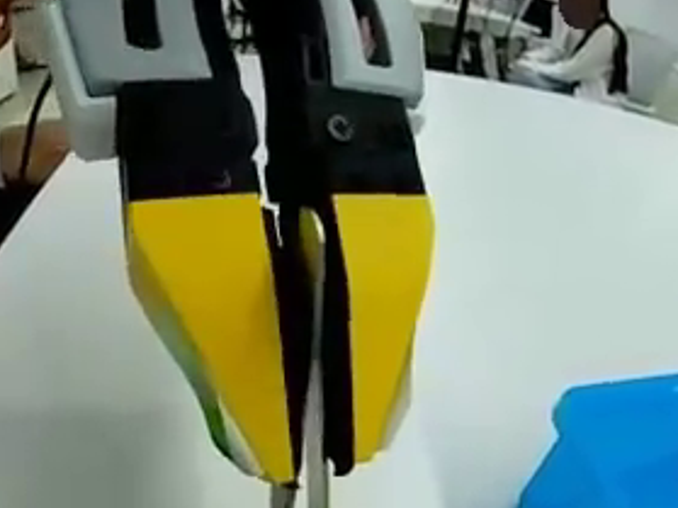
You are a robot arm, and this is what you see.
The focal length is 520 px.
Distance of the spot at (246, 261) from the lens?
0.077 m.
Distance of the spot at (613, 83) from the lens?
2.017 m.
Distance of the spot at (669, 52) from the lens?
1.983 m.
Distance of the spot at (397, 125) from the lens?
0.097 m.
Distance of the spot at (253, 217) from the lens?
0.078 m.
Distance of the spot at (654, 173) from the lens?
0.522 m.
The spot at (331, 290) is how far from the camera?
0.085 m.
